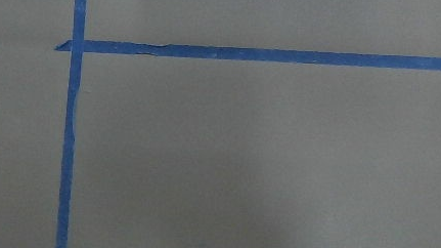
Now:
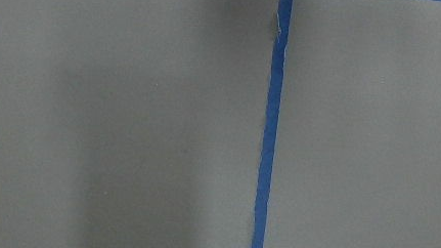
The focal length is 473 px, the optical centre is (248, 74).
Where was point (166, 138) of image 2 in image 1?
out of view
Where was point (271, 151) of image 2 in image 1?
out of view
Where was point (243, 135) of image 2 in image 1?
out of view
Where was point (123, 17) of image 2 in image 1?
[425, 118]
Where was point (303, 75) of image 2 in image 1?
out of view
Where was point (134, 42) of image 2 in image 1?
[437, 141]
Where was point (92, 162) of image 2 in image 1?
out of view
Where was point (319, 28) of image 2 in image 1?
out of view
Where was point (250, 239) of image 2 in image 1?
out of view
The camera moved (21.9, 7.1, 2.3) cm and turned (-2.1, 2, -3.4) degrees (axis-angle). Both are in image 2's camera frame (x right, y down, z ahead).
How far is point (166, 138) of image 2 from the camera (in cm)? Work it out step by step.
In image 1: out of view, so can't triangulate
Estimated depth ≈ 35.6 cm
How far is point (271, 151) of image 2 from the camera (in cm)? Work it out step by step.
In image 1: out of view, so can't triangulate
Estimated depth ≈ 35.5 cm
